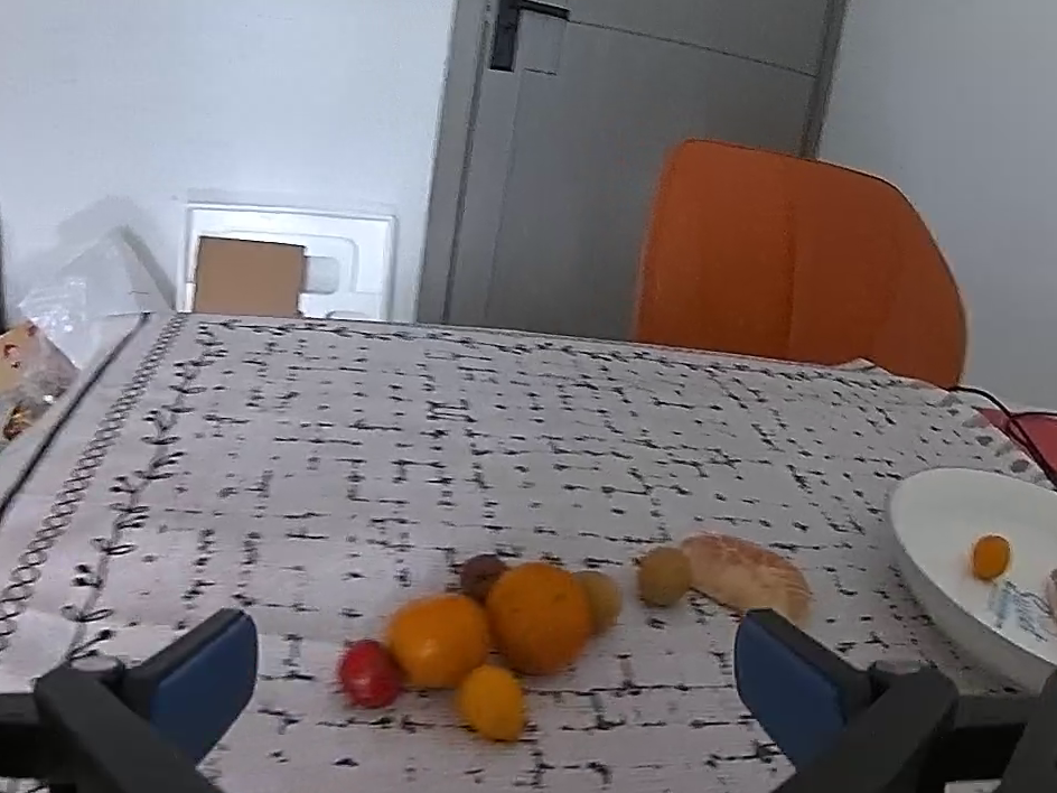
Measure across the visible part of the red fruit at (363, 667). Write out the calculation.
Physical size ≈ 2.5 cm
Opposite edges: (350, 645), (388, 706)
Size in pixels = √((388 - 350)² + (706 - 645)²) = 72 px
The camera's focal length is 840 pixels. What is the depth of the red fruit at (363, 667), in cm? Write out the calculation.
Depth = focal length · physical size / size in pixels = 840 · 2.5 / 72 = 29.2 cm
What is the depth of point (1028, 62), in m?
1.108
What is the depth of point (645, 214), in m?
1.858
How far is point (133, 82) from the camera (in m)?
1.575
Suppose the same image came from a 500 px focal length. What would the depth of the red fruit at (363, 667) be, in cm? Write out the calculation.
Depth = focal length · physical size / size in pixels = 500 · 2.5 / 72 = 17.4 cm
